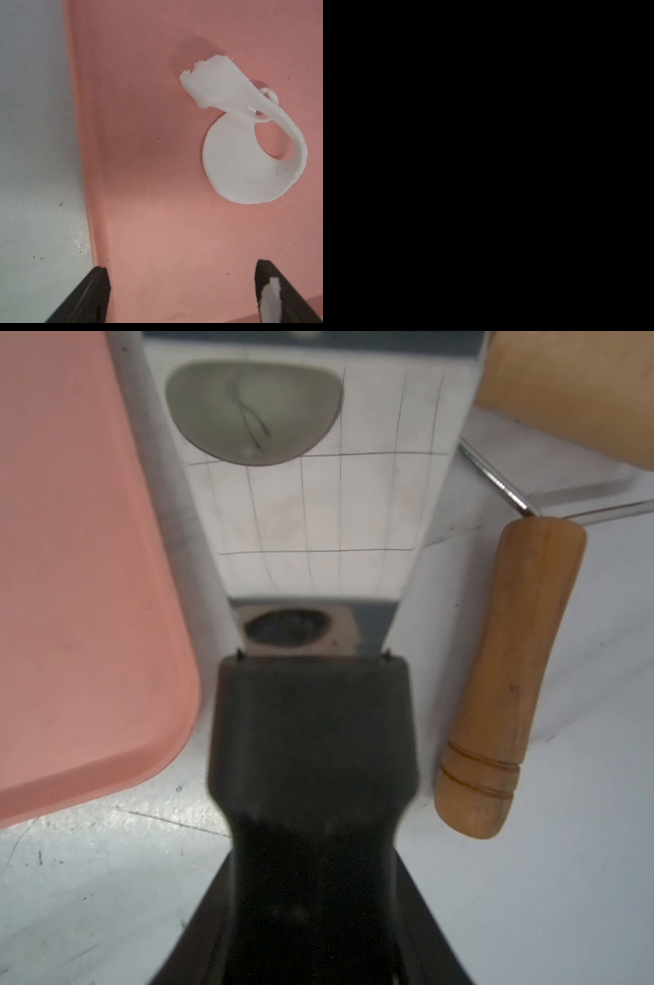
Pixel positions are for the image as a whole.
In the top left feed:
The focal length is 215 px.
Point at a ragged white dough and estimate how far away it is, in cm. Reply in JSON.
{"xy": [237, 161], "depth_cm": 15.7}
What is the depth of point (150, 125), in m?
0.143
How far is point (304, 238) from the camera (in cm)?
18.2
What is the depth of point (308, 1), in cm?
15.6
